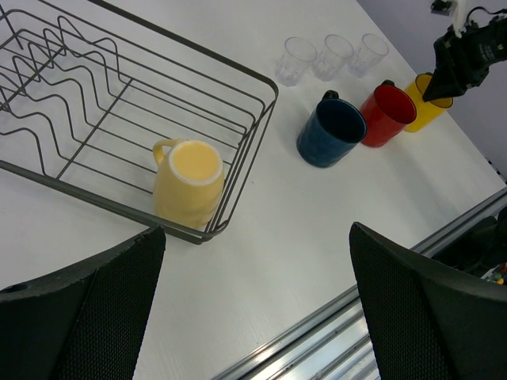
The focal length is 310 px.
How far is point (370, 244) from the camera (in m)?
0.120
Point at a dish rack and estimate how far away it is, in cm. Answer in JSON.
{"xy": [92, 94], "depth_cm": 45.5}
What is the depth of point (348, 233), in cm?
49.4
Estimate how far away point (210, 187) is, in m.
0.322
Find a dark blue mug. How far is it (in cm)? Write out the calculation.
Position in the image: (326, 148)
Edges: (306, 161), (352, 105)
Size in pixels = √((352 - 306)² + (161 - 105)²) = 72 px
Actual size ≈ 11.8 cm
Distance = focal length × actual size / size in pixels = 310 × 11.8 / 72 = 50.8 cm
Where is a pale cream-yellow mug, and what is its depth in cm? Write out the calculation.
Position in the image: (188, 182)
Edges: (154, 183), (223, 183)
Size in pixels = 223 - 154 = 69 px
Actual size ≈ 7.5 cm
Distance = focal length × actual size / size in pixels = 310 × 7.5 / 69 = 33.7 cm
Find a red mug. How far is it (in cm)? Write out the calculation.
Position in the image: (400, 114)
Edges: (367, 98), (397, 133)
Size in pixels = √((397 - 367)² + (133 - 98)²) = 46 px
Actual size ≈ 8.1 cm
Distance = focal length × actual size / size in pixels = 310 × 8.1 / 46 = 54.6 cm
